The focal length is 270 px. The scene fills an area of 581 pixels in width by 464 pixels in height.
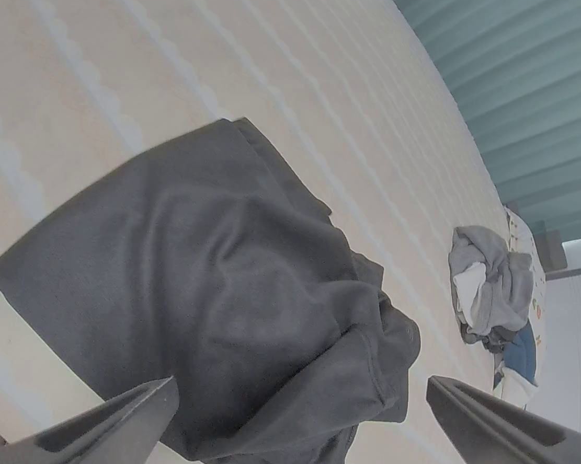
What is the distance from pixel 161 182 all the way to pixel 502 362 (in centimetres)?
80.1

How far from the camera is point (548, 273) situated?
3.595ft

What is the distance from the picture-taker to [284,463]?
158 millimetres

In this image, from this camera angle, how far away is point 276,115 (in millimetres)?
258

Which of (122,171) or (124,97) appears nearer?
(122,171)

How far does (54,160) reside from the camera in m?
0.13

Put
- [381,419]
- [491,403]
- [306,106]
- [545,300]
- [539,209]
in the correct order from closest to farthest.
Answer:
1. [491,403]
2. [381,419]
3. [306,106]
4. [545,300]
5. [539,209]

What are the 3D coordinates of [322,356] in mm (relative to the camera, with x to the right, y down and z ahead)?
(23, 91, 186)

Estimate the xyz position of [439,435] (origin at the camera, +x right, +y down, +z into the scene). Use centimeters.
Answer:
(22.6, 30.8, 31.3)

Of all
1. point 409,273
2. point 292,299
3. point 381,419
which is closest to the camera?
point 292,299

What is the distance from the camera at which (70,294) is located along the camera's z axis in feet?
0.38

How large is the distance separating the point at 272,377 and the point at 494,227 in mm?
1021

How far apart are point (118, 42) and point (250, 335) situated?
251 millimetres

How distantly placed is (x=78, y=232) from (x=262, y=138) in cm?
15.7

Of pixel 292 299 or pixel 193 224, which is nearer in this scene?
pixel 193 224

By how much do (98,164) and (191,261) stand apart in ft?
0.28

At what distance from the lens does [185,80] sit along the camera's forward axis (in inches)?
8.04

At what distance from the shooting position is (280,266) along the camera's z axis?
0.630 feet

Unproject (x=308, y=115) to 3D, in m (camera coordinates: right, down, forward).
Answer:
(0.019, -0.130, 0.291)

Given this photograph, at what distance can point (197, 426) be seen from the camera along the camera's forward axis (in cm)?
13.6

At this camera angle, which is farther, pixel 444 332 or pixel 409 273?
pixel 444 332

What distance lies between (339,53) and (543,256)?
1604mm

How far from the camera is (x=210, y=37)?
23.2 cm
